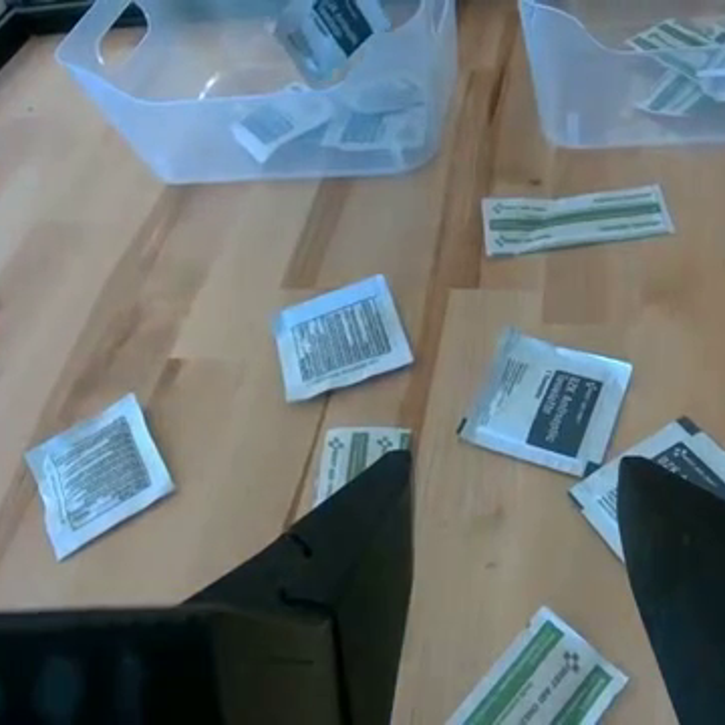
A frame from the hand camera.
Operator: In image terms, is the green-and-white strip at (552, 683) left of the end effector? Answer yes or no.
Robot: no
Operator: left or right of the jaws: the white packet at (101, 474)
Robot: left
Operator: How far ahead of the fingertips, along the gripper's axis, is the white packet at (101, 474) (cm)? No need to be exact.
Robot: about 14 centimetres
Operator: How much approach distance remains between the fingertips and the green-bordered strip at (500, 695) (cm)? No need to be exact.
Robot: about 6 centimetres
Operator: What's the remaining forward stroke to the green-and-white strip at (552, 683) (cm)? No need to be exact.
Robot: about 6 centimetres
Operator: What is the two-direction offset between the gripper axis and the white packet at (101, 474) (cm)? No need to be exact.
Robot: left by 16 centimetres / down by 8 centimetres
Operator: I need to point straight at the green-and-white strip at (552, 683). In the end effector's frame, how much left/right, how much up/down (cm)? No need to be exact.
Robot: right by 2 centimetres / down by 11 centimetres
